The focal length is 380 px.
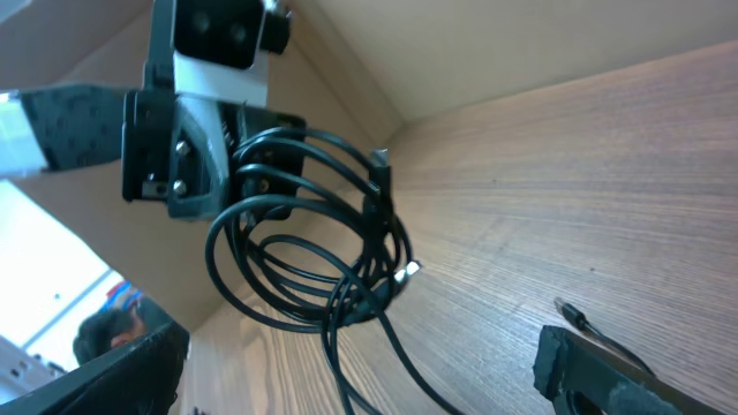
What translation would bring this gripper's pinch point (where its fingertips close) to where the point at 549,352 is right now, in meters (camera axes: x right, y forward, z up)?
(0.046, -0.003, -0.001)

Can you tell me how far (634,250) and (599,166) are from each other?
0.13 m

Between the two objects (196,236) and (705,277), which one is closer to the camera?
(705,277)

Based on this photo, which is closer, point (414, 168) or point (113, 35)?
point (414, 168)

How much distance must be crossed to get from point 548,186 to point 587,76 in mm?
244

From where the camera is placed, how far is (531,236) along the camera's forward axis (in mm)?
369

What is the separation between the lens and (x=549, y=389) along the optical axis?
0.299ft

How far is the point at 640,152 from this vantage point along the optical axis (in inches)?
13.95

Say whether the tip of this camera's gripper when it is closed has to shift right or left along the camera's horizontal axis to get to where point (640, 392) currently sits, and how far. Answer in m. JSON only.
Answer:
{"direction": "right", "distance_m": 0.047}

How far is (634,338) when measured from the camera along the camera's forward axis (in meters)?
0.24

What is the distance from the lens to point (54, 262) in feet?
7.13

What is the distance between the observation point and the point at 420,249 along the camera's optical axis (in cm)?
48.7

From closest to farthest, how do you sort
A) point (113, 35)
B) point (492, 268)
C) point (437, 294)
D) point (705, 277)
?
point (705, 277) → point (492, 268) → point (437, 294) → point (113, 35)

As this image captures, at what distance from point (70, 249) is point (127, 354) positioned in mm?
2719

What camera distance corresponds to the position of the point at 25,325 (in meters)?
2.15

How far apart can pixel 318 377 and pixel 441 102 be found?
64.3cm

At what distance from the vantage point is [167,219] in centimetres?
84.5

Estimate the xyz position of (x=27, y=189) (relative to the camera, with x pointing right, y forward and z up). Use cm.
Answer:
(-69.5, 76.0, 3.5)

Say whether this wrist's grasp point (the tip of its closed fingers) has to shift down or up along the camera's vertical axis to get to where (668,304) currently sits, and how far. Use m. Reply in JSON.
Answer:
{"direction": "down", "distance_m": 0.028}

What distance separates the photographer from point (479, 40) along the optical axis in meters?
0.64

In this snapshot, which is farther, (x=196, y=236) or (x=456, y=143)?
(x=196, y=236)

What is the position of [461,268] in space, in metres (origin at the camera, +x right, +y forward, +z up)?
(0.105, 0.405, -0.066)

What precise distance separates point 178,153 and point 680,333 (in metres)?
0.31

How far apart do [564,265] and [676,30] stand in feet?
1.07

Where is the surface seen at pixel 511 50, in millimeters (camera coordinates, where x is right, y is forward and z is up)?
(239, 608, 256)

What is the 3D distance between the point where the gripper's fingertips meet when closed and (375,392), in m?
0.29

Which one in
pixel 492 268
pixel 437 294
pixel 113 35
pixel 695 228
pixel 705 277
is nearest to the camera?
pixel 705 277
